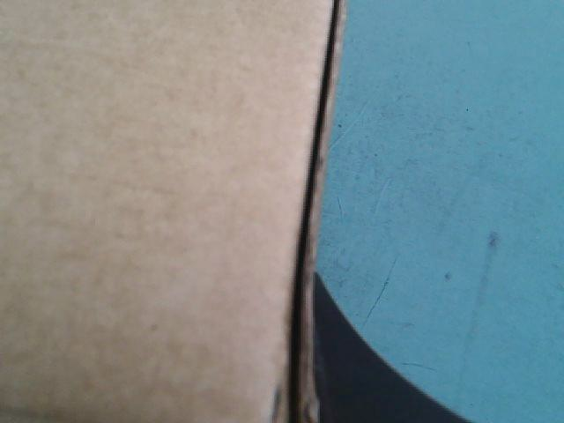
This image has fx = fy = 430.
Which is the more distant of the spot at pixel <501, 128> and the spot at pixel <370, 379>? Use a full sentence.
For the spot at pixel <501, 128> versus the spot at pixel <370, 379>, the deeper object is the spot at pixel <501, 128>.
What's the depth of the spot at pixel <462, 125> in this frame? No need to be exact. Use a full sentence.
From the viewpoint of this photo, the spot at pixel <462, 125> is 29 cm away.
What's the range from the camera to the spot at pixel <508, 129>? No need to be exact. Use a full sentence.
The range from the camera to the spot at pixel <508, 129> is 29 cm.
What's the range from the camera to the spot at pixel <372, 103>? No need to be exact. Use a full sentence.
The spot at pixel <372, 103> appears at a camera distance of 30 cm.
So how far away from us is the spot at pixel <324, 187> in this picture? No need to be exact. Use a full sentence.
Measured from the camera, the spot at pixel <324, 187> is 28 cm away.
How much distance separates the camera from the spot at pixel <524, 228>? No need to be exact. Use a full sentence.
Seen from the camera, the spot at pixel <524, 228> lies at a depth of 27 cm.
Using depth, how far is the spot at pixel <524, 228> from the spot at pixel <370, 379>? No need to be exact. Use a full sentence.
In the real scene, the spot at pixel <524, 228> and the spot at pixel <370, 379> are separated by 24 cm, point to point.
